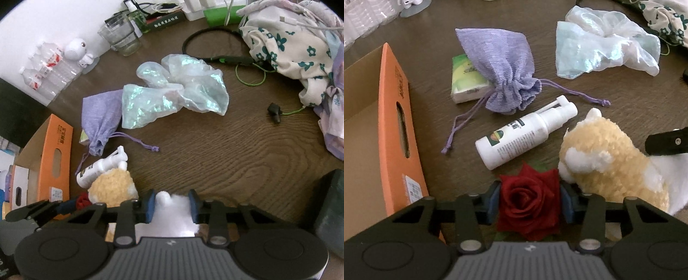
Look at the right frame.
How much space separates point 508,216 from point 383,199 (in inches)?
5.80

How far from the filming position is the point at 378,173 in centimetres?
19.4

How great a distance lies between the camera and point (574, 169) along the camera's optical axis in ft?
0.421

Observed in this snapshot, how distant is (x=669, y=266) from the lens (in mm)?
38

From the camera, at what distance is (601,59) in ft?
0.630

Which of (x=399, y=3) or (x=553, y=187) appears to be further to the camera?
(x=399, y=3)

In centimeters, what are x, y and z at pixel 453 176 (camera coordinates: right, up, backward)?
(-6.0, -3.4, -18.8)

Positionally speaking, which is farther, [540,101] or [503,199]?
[540,101]

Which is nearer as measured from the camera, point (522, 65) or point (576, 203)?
point (576, 203)

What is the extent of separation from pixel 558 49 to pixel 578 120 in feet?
0.259

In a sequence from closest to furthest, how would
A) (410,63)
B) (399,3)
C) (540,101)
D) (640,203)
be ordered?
1. (640,203)
2. (540,101)
3. (410,63)
4. (399,3)

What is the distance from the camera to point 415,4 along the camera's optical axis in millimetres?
365

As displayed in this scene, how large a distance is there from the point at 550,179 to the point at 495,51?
13.9cm

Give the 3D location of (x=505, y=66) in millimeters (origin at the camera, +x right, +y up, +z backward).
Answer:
(-11, 73, -196)

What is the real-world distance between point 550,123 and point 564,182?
6.4 centimetres

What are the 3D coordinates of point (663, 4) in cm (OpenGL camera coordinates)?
(24.7, 23.3, -22.3)

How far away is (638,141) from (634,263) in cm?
17.1

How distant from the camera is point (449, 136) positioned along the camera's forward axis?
20.2 centimetres

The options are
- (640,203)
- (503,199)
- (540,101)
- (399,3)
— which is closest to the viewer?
(640,203)

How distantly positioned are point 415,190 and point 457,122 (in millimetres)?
88

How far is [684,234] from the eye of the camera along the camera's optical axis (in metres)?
0.049

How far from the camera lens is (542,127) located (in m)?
0.174

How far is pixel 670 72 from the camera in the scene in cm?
22.2
